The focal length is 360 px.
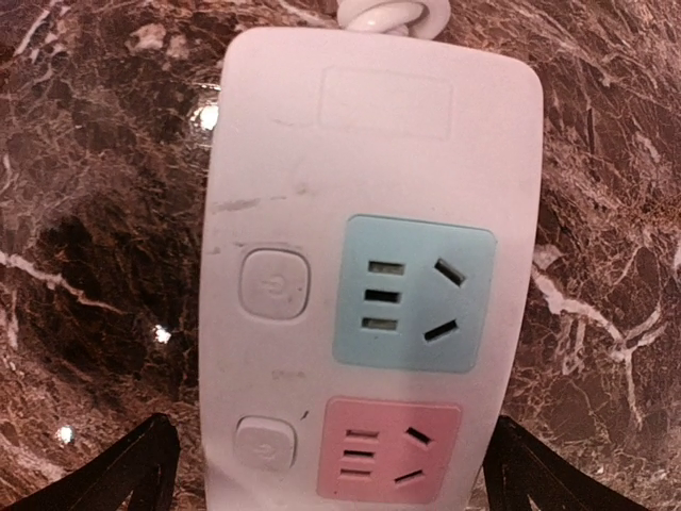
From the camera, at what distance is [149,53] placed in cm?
10.4

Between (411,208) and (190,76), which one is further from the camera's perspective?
(190,76)

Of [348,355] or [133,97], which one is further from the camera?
[133,97]

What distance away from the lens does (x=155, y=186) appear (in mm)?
108

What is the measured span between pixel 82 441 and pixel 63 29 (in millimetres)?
177

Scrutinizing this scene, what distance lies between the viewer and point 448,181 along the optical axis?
2.95 inches

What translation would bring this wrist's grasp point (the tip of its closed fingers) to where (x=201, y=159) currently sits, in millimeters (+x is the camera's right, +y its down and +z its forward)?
(-41, -82, 14)

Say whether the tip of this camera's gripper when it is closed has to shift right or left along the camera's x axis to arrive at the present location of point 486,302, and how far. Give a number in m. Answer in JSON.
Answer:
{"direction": "right", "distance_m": 0.035}

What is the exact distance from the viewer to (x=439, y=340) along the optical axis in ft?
0.258

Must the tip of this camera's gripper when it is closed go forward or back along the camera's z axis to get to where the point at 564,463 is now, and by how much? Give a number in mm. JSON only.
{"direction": "back", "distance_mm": 31}

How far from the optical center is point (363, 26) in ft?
0.257

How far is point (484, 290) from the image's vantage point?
3.03 inches

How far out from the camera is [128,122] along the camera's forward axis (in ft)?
0.350

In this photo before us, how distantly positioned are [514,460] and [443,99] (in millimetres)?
89

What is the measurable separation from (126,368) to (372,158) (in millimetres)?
112

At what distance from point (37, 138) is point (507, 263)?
0.168m

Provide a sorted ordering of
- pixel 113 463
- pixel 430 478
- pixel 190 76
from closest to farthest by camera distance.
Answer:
pixel 113 463, pixel 430 478, pixel 190 76

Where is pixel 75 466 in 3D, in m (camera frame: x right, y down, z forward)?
(-0.120, 0.099, 0.123)

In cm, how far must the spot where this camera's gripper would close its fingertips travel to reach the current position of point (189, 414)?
5.6

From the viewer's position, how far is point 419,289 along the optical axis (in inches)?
3.06

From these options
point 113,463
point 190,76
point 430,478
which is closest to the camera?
point 113,463

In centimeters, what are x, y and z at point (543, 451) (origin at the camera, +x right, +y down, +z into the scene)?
(5.1, 4.7, 6.9)

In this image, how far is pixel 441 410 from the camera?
8.1cm

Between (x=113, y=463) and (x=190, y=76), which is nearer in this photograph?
(x=113, y=463)

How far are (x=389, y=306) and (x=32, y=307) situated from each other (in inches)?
5.57

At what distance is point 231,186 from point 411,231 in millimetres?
40

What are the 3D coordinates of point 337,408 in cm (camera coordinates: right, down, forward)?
(0.2, 3.6, 8.1)
